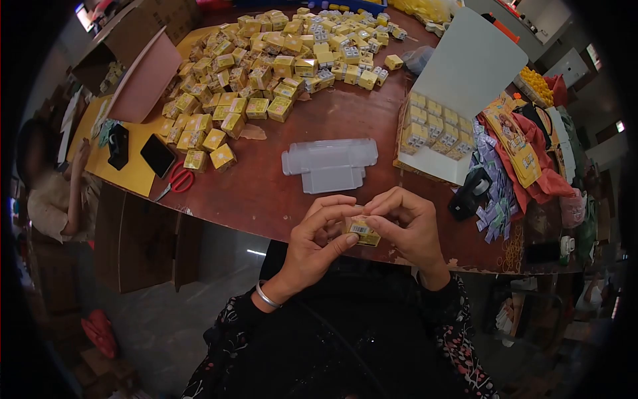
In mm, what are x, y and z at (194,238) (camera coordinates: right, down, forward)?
(-747, 208, 1001)

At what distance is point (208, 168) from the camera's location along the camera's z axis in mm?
435

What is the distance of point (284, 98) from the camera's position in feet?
1.47

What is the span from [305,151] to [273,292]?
0.29 m

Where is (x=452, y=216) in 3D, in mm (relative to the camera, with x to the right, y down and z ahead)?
(339, 38, 454)

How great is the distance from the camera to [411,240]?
0.24 meters

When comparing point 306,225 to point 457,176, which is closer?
point 306,225

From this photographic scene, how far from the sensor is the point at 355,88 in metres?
0.52

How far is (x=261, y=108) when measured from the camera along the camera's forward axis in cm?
44.1

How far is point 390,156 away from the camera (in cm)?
47.9

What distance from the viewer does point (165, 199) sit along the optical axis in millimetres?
412

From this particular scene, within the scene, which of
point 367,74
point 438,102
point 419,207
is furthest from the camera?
point 367,74

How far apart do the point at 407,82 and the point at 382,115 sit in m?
0.19

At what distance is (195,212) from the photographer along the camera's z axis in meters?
0.41

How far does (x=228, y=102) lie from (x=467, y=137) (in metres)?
0.62

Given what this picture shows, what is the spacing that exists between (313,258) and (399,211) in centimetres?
14.7

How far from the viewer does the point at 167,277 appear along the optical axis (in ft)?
2.34

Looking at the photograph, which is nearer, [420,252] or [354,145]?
[420,252]

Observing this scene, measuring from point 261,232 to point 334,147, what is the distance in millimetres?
243

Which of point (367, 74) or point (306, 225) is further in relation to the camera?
point (367, 74)

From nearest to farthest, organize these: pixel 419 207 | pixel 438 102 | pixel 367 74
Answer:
pixel 419 207 → pixel 438 102 → pixel 367 74

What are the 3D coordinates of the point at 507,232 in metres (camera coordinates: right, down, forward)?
(0.600, 0.098, 0.452)

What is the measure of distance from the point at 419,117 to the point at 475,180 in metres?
0.23
